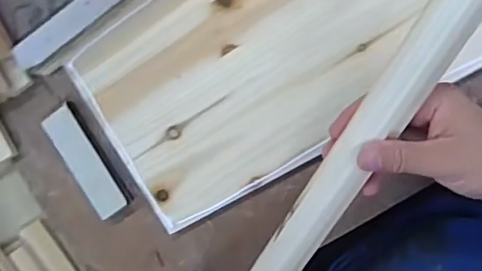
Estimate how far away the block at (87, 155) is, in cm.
51.9
